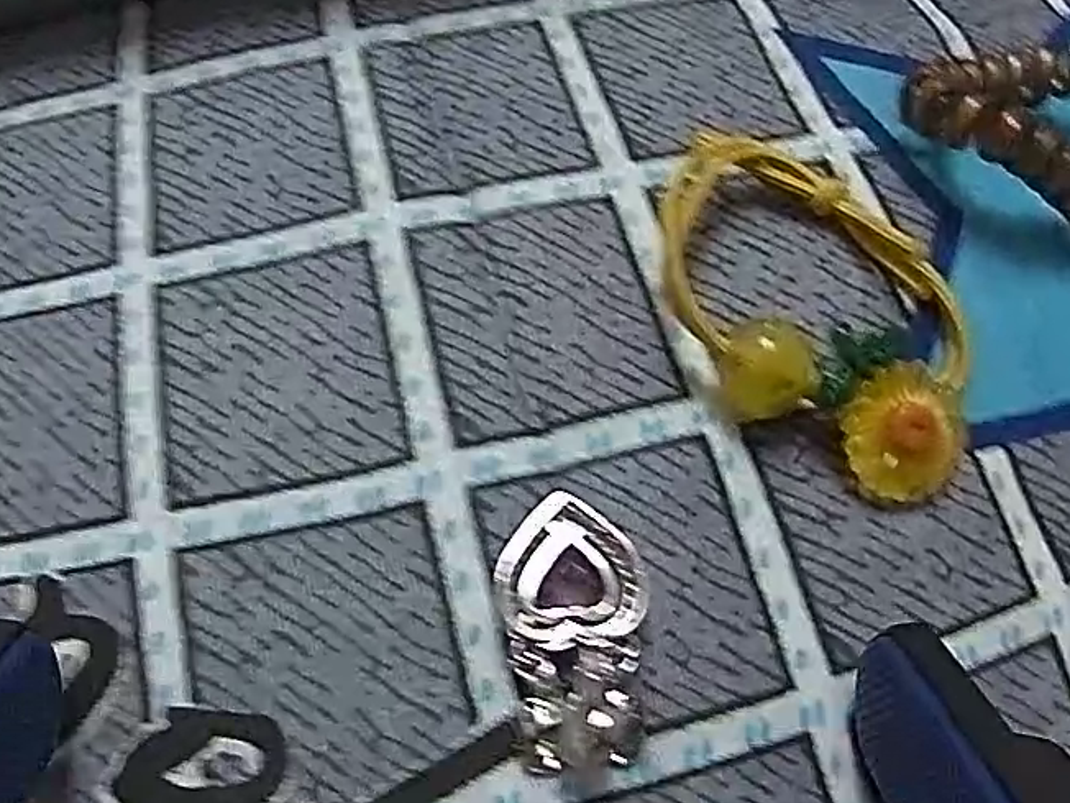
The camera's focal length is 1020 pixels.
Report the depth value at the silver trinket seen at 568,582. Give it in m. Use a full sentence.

From where the picture was taken, the silver trinket seen at 568,582 is about 0.124 m away.

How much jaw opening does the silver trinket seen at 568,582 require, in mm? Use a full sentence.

The span of the silver trinket seen at 568,582 from edge to edge is 17 mm.

